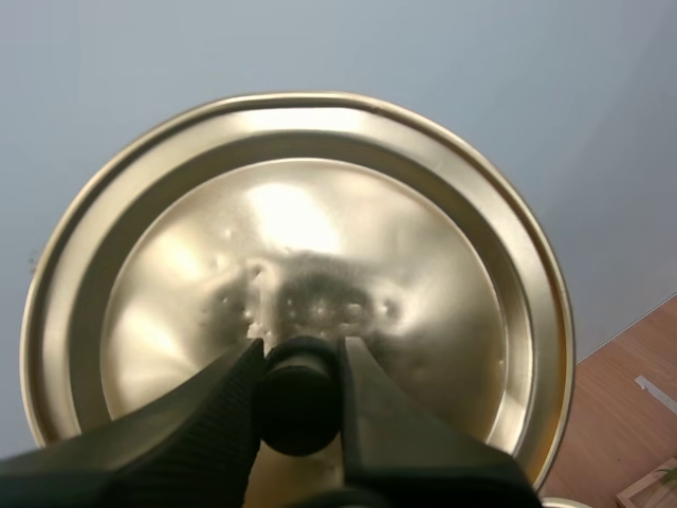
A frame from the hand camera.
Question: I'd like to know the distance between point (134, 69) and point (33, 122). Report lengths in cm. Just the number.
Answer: 6.5

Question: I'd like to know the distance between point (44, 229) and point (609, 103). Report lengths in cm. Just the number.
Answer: 45.9

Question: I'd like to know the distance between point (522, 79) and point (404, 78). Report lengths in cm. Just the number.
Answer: 10.3

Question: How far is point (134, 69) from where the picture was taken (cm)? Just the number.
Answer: 23.8

